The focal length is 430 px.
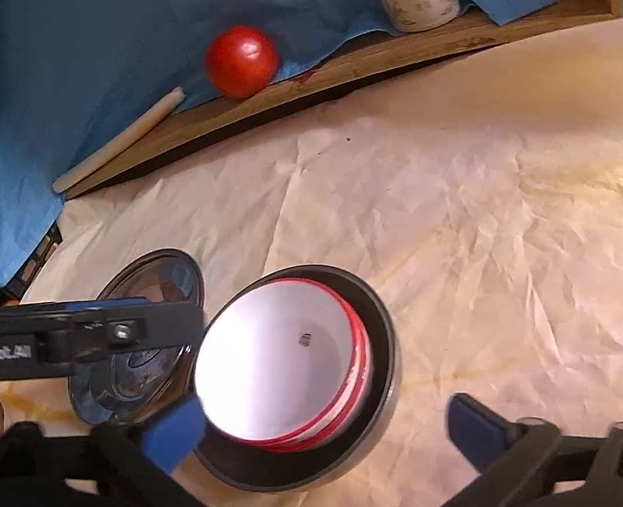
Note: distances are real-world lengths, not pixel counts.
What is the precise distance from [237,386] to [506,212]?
199mm

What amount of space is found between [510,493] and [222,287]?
312 millimetres

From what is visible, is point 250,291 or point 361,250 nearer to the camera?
point 250,291

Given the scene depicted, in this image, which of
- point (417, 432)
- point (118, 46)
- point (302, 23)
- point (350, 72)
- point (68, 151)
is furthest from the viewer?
point (68, 151)

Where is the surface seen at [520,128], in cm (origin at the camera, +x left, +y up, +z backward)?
(-16.3, 10.2, -30.0)

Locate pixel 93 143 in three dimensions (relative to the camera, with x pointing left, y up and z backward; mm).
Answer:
(297, 155, -520)

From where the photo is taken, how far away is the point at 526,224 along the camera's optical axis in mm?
248

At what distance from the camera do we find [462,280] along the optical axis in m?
0.248

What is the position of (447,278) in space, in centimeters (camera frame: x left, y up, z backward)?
(-8.3, -1.5, -25.4)

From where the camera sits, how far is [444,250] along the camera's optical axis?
0.267 m

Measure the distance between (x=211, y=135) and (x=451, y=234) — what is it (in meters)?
0.313

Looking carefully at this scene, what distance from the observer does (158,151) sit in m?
0.462

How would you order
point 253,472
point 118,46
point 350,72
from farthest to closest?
point 118,46 → point 350,72 → point 253,472

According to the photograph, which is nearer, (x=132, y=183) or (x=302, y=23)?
(x=302, y=23)

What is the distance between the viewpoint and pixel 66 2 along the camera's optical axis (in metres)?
0.379

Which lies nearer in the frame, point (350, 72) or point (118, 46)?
point (350, 72)

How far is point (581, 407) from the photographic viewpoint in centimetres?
16.5

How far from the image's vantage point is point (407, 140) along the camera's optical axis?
0.355m

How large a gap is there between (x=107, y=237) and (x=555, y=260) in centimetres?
50.9

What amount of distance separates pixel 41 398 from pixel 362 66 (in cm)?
46.2

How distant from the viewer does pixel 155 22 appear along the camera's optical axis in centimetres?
40.5

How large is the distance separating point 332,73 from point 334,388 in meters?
0.274

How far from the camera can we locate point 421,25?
0.326 metres
